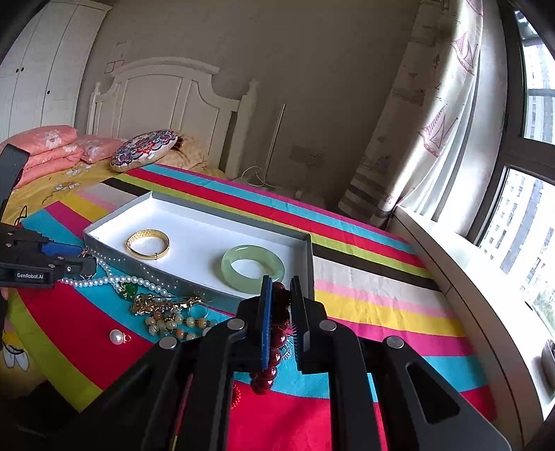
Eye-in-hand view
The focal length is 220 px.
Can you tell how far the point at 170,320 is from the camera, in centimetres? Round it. about 17 centimetres
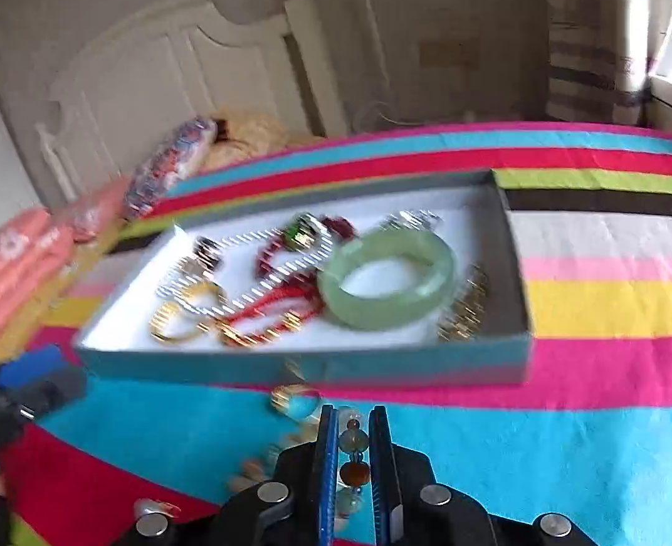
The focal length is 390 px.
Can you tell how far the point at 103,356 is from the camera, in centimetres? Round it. about 22 centimetres
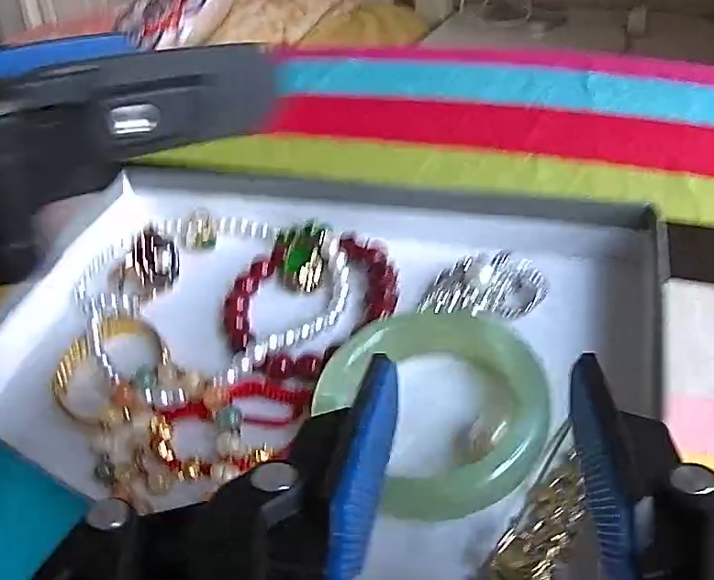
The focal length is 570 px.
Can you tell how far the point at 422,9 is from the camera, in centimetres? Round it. about 104 centimetres
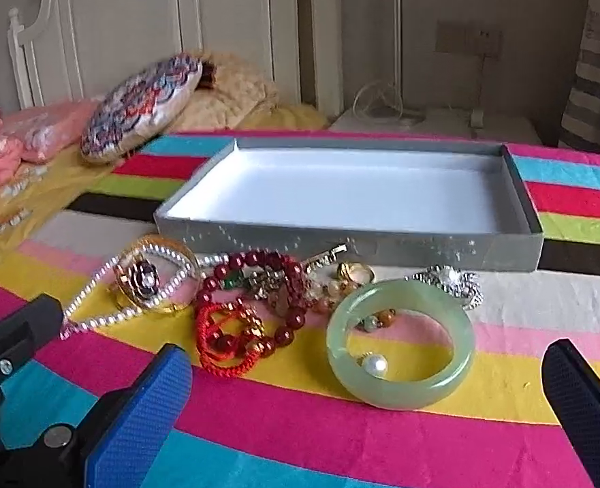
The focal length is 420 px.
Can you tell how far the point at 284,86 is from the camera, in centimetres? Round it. about 118 centimetres
